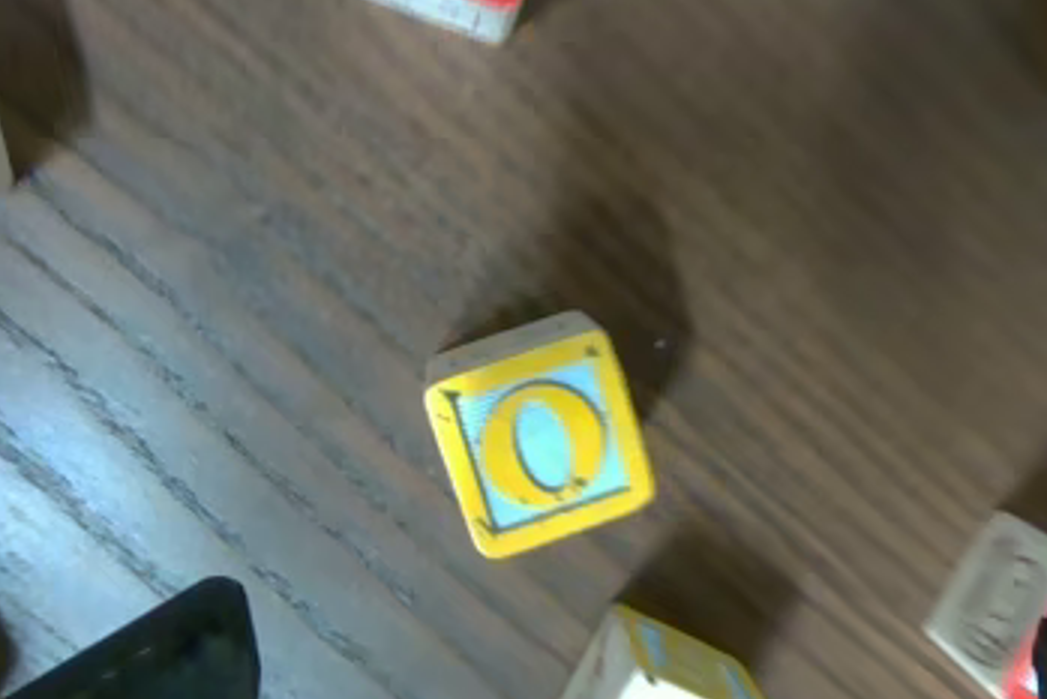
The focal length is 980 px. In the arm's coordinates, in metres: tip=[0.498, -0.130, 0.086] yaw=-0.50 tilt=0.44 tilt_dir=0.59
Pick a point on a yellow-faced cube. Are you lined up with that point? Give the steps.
Yellow-faced cube: pixel (526, 397)
Where the gripper would land: (549, 482)
Gap right in the picture: about -0.004 m
Gap up in the picture: about 0.014 m
Picture right, in the arm's axes = (cos(yaw), sin(yaw)) = (cos(-0.50), sin(-0.50)) = (0.878, -0.479)
Picture up, in the arm's axes = (-sin(yaw), cos(yaw)) = (0.479, 0.878)
Move = gap right * picture right + gap up * picture up = -0.004 * (0.878, -0.479) + 0.014 * (0.479, 0.878) = (0.003, 0.014) m
New position = tip + move = (0.498, -0.130) + (0.003, 0.014) = (0.501, -0.116) m
Length of the move = sqrt(0.003^2 + 0.014^2) = 0.014 m
Lined up (within 0.02 m)? 0.014 < 0.02, so yes
